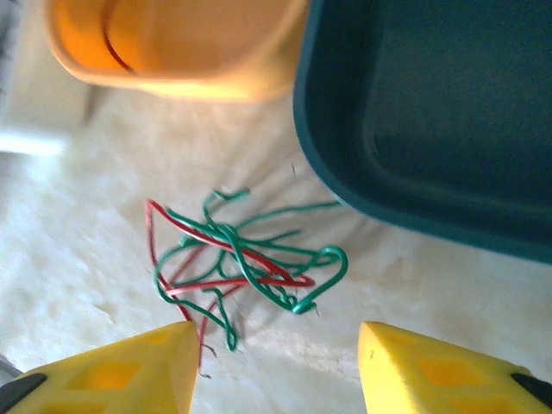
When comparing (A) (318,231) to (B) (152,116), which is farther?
(B) (152,116)

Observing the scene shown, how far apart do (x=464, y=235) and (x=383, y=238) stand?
72 millimetres

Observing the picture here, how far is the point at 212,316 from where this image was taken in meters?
0.218

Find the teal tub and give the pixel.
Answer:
(431, 112)

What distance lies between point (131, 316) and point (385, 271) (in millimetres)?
184

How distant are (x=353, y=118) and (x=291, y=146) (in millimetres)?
41

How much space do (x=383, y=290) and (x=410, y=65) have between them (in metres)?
0.120

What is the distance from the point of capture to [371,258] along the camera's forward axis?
0.186m

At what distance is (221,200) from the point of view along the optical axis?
22.2 centimetres

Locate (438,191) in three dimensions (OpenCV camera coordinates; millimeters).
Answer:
(82, -10, 170)

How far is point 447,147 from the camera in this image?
169 millimetres

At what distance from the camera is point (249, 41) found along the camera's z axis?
0.211m

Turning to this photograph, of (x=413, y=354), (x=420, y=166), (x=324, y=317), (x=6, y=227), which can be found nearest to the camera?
(x=413, y=354)

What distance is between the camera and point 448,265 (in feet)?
0.563

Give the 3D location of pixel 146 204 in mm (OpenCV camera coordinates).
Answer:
(-94, -4, 244)

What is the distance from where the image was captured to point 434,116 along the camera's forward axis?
0.171 meters

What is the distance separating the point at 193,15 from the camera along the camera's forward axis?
0.227 metres

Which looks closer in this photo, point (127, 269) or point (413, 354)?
point (413, 354)
